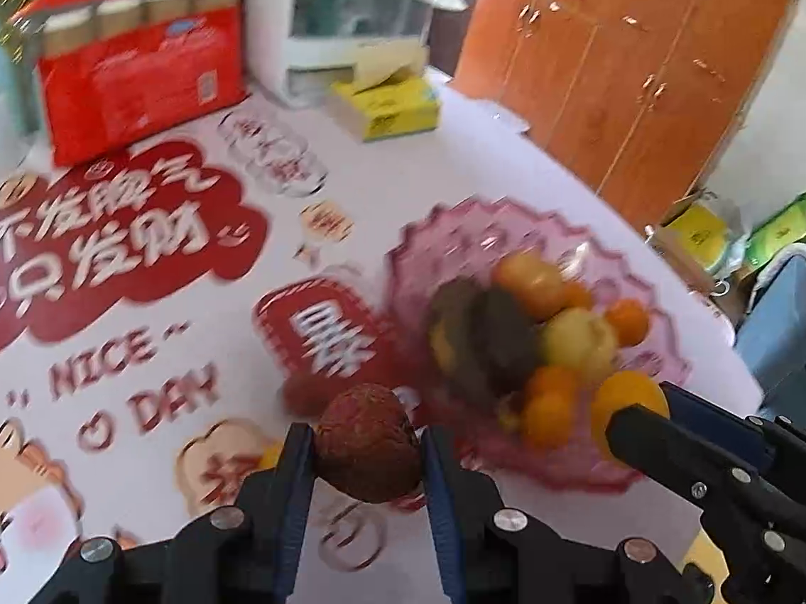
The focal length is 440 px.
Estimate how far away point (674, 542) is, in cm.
27.5
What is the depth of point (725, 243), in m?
1.300
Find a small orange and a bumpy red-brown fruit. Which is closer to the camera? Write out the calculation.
Small orange: pixel (630, 318), depth ≈ 32.4 cm
Bumpy red-brown fruit: pixel (365, 436), depth ≈ 10.8 cm
Depths: 10.8 < 32.4
Answer: bumpy red-brown fruit
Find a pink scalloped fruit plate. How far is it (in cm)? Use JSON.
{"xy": [456, 241], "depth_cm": 37.2}
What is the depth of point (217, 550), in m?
0.070
